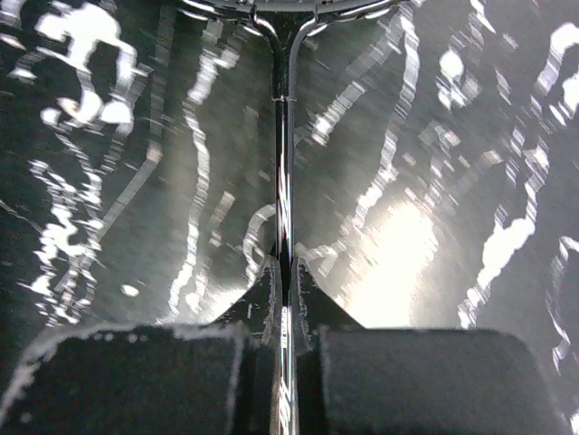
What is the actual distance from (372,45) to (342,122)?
1.19 inches

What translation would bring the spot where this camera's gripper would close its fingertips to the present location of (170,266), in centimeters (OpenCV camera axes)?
(-5.1, 0.0, 0.3)

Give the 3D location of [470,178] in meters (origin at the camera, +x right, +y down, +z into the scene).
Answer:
(0.077, -0.018, 0.152)

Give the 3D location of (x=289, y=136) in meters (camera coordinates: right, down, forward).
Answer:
(-0.002, -0.032, 0.132)

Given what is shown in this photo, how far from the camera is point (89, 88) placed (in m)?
0.130

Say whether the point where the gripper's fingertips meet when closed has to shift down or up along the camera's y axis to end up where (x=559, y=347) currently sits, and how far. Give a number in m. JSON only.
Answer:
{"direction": "down", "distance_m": 0.046}

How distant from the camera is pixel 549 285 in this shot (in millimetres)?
171

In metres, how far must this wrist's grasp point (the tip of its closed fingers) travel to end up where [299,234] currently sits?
0.015

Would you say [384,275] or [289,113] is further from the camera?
[384,275]

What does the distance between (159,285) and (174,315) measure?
0.016 metres

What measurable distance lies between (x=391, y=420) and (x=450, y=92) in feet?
0.466

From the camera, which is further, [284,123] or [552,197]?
[552,197]

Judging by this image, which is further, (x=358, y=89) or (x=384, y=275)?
(x=384, y=275)

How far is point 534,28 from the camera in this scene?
0.449ft

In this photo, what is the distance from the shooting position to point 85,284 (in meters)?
0.151

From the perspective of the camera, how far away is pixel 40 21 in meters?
0.123

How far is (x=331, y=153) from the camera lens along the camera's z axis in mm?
144

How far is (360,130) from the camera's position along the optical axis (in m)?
0.143

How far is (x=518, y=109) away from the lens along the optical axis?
145 millimetres

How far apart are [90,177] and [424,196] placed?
13.8cm

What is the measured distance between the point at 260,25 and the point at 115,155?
73mm

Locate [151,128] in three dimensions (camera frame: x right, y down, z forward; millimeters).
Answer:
(-55, -36, 136)

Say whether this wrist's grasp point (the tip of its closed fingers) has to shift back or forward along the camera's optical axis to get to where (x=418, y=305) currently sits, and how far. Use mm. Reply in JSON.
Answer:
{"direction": "forward", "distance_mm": 19}

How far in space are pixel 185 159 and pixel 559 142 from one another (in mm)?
158

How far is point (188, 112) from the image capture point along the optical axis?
13.5 centimetres
